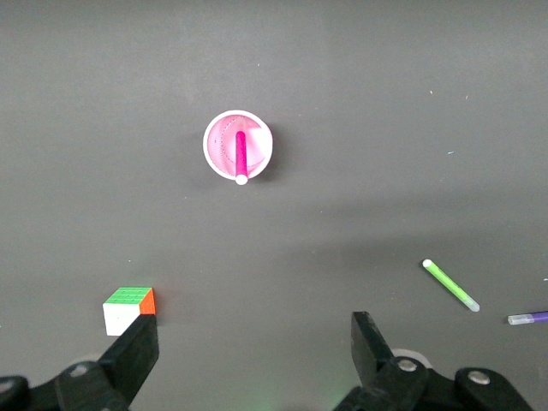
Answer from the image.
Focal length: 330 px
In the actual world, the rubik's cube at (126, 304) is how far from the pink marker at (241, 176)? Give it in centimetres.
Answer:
It's about 30.5 cm.
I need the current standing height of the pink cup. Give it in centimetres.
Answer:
I'd say 11.2 cm.
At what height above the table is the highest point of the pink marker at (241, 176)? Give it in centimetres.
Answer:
It reaches 11.6 cm.
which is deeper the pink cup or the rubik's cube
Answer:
It would be the rubik's cube.
